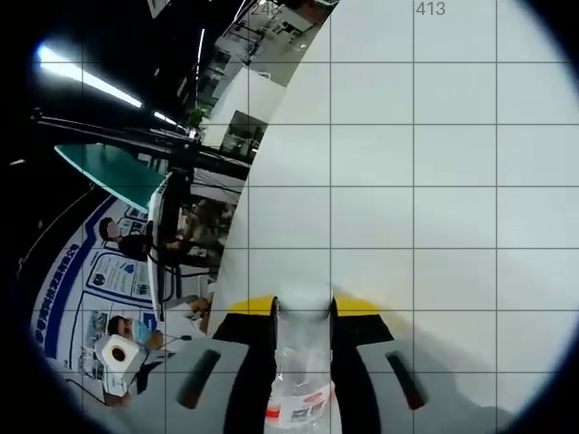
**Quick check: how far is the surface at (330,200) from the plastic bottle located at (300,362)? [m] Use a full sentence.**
From the surface at (330,200) to the plastic bottle located at (300,362) it is 0.148 m.

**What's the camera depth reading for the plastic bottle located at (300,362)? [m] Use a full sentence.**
From the lens, the plastic bottle located at (300,362) is about 0.131 m away.

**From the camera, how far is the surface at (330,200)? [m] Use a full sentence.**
Seen from the camera, the surface at (330,200) lies at a depth of 0.153 m.

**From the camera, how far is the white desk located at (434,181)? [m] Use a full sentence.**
Seen from the camera, the white desk located at (434,181) lies at a depth of 0.088 m.

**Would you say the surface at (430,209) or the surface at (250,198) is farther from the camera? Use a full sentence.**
Given the surface at (430,209) and the surface at (250,198), the farther one from the lens is the surface at (250,198).

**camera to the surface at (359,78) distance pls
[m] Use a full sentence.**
Measured from the camera, the surface at (359,78) is 0.150 m away.

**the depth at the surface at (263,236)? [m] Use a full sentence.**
The surface at (263,236) sits 0.231 m from the camera.

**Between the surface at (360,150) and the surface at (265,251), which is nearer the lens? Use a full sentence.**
In the comparison between the surface at (265,251) and the surface at (360,150), the closer to the camera is the surface at (360,150).

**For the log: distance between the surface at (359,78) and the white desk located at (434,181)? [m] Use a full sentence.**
The straight-line distance between the surface at (359,78) and the white desk located at (434,181) is 0.132 m.

